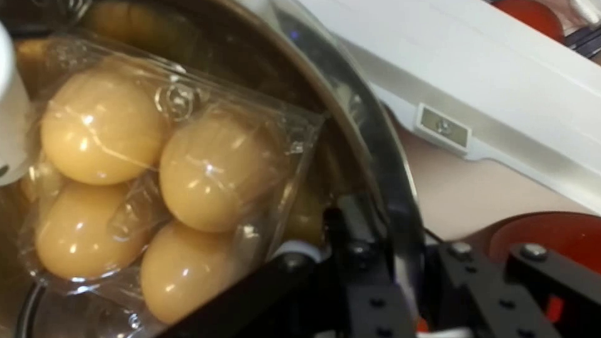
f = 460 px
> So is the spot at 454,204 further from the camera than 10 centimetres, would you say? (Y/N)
Y
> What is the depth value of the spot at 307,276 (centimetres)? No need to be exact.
11 centimetres
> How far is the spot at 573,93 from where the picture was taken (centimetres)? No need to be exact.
19 centimetres
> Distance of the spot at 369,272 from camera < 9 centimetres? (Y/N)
N
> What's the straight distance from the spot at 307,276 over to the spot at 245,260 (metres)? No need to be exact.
0.07 metres
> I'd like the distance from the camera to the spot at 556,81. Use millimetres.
192 millimetres
